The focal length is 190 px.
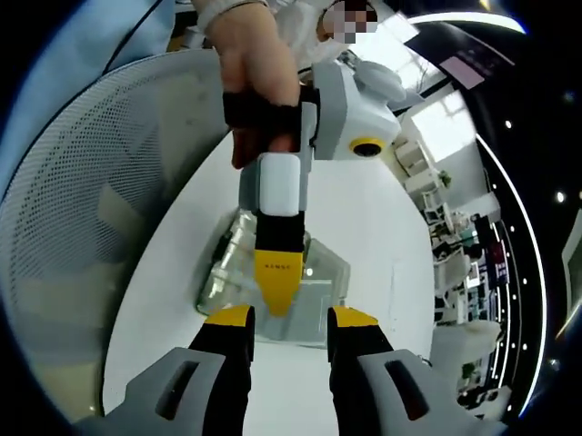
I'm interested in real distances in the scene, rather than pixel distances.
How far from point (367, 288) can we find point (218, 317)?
41.5cm

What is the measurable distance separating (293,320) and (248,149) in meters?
0.213

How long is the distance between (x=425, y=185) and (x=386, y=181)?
3096 millimetres

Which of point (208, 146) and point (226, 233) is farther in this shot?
point (208, 146)

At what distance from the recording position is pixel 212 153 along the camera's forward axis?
287 millimetres

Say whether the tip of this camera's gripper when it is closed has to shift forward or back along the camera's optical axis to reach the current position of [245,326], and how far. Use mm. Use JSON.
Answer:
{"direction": "back", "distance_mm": 42}

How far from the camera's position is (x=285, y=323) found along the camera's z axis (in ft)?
0.744

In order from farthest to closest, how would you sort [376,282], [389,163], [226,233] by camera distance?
[389,163] → [376,282] → [226,233]

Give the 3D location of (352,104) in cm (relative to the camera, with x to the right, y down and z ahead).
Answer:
(3.6, -7.1, 9.6)

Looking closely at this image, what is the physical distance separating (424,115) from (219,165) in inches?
202.55

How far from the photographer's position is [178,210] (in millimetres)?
228

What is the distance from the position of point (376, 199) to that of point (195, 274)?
590 millimetres

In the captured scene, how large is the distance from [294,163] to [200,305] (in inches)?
8.13

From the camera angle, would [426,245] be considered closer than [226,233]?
No

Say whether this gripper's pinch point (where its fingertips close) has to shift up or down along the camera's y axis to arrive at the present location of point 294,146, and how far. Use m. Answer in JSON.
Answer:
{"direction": "up", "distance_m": 0.104}

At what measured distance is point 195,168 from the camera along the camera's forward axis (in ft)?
0.929

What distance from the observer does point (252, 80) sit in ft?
0.318

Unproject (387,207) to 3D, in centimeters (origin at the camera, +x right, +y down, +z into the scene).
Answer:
(35.9, -6.0, 65.5)

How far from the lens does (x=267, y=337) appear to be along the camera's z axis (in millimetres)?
202

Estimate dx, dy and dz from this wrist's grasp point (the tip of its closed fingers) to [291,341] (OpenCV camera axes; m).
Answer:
(-0.004, 0.093, 0.095)

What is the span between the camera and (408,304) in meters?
0.554

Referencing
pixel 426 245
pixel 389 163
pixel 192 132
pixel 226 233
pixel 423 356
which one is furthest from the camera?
pixel 389 163

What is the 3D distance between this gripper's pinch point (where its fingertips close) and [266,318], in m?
0.147

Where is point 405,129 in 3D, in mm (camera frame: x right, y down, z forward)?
(2806, -2329, 3751)

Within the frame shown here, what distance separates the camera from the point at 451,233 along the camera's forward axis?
288.4 cm

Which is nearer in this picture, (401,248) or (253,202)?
(253,202)

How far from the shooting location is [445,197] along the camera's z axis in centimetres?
274.2
